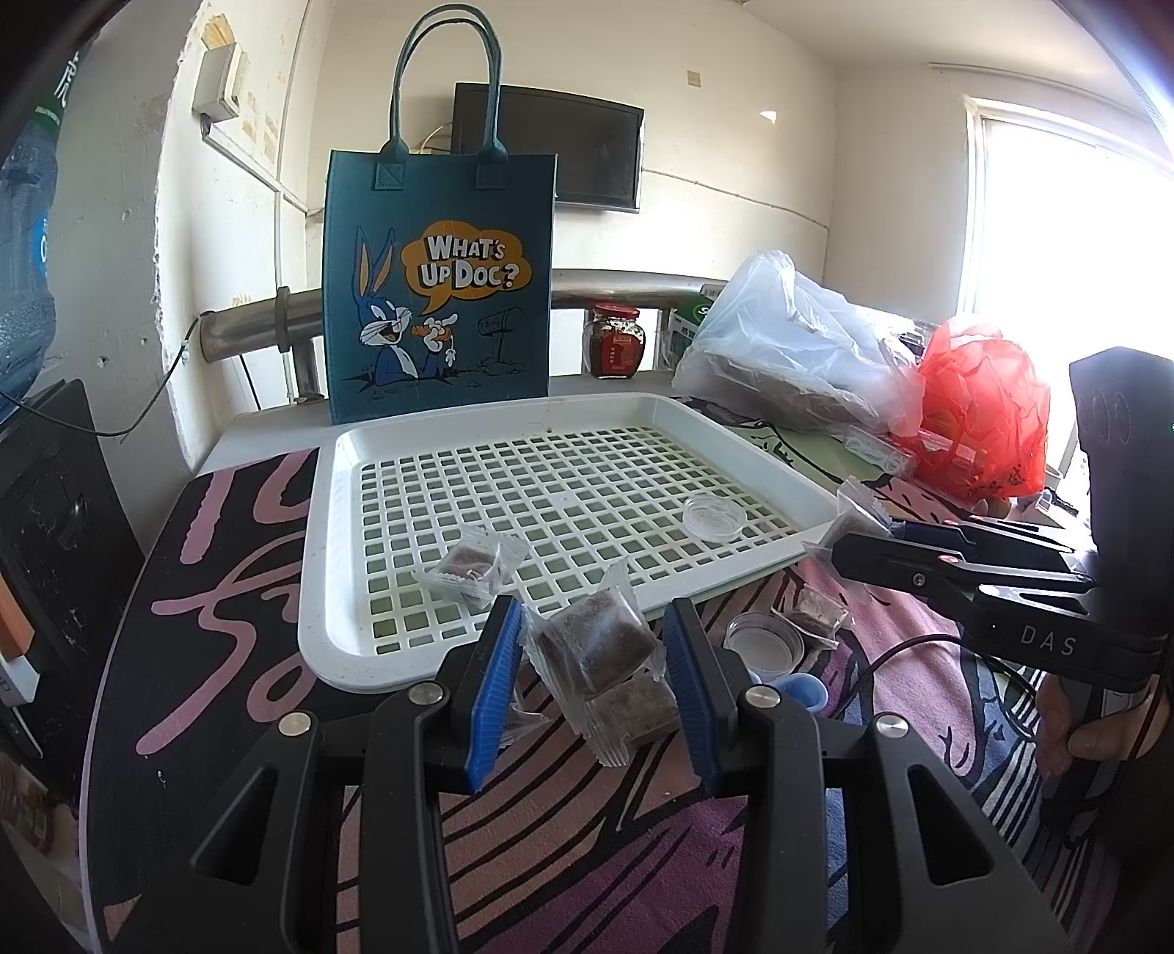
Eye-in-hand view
To be centred horizontally in the shot, must the red bag at x=976, y=445 move to the right or to the left? Return JSON.
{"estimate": "left"}

Tell me whether the white slotted tray at x=593, y=478 is left or right of the red bag at x=976, y=445 in the image. Return JSON.
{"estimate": "left"}

In image coordinates, must the red-lidded jar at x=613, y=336 move up or down to reach the wall-mounted television? Return JSON.
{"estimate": "up"}

Is the red-lidded jar a place that the white slotted tray at x=593, y=478 reaches by moving closer to the camera or farther from the camera? Return JSON.
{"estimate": "farther"}

Looking at the picture, would you say the red bag at x=976, y=445 is left or right of the wall-mounted television? Return JSON.
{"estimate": "right"}

